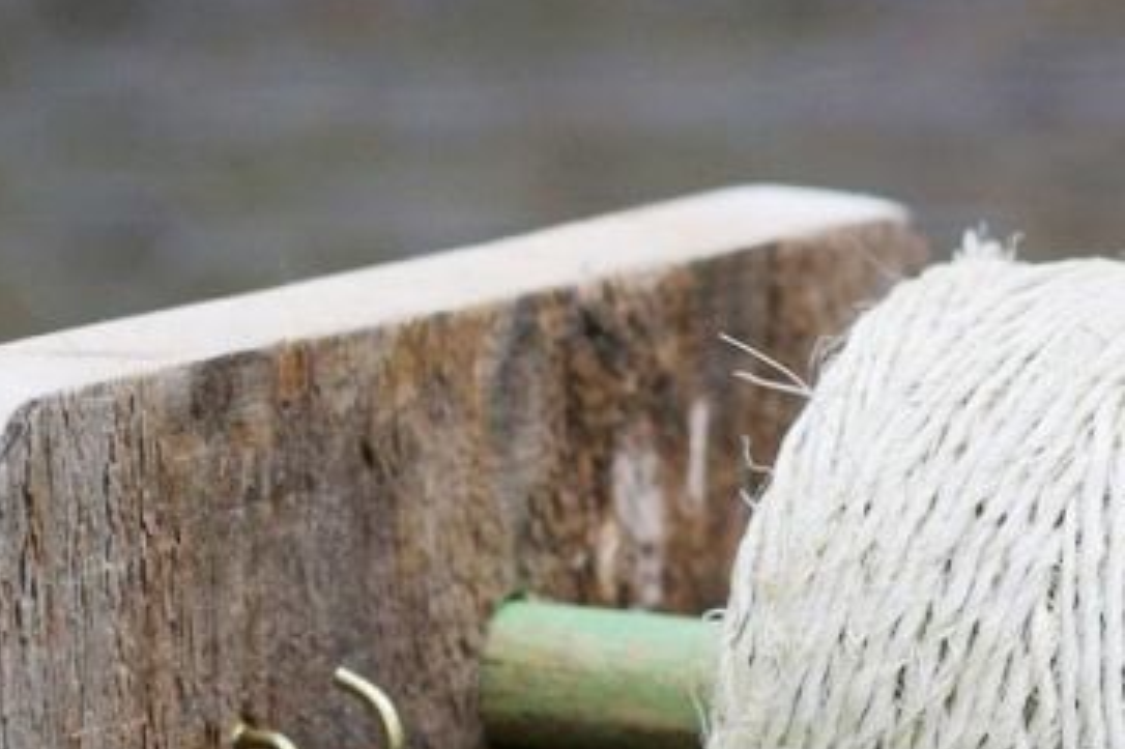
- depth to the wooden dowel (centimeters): 88.0
